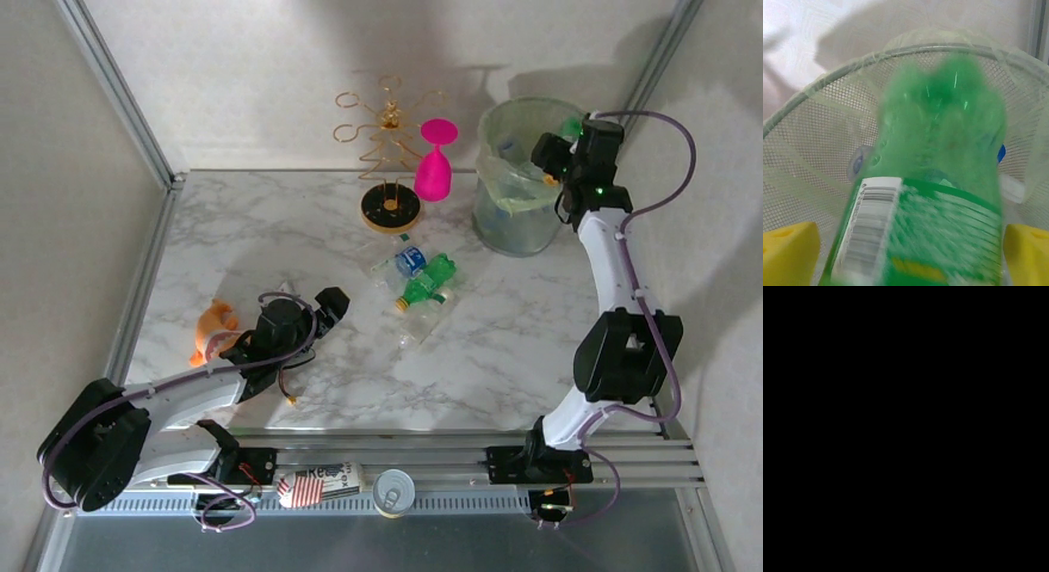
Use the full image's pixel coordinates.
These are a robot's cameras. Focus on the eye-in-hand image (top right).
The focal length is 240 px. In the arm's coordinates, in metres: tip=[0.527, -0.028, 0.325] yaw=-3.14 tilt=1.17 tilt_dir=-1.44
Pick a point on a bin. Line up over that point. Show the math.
Bin: pixel (791, 114)
Spot straight below the gripper: (911, 235)
Offset right in the picture ≈ -0.131 m
Offset up in the picture ≈ 0.141 m
Picture right, in the arm's axes = (cos(yaw), sin(yaw)) = (cos(-3.14), sin(-3.14)) = (-1.000, -0.002)
Picture up, in the arm's axes = (-sin(yaw), cos(yaw)) = (0.002, -1.000)
Move = offset right × picture right + offset up × picture up = -0.131 × (-1.000, -0.002) + 0.141 × (0.002, -1.000) = (0.131, -0.141) m
Target = tip + move = (0.527, -0.028) + (0.131, -0.141) = (0.658, -0.169) m
Distance to move = √(0.131² + (-0.141)²) = 0.192 m
Already lined up (within 0.02 m)? 0.192 ≥ 0.02, so no
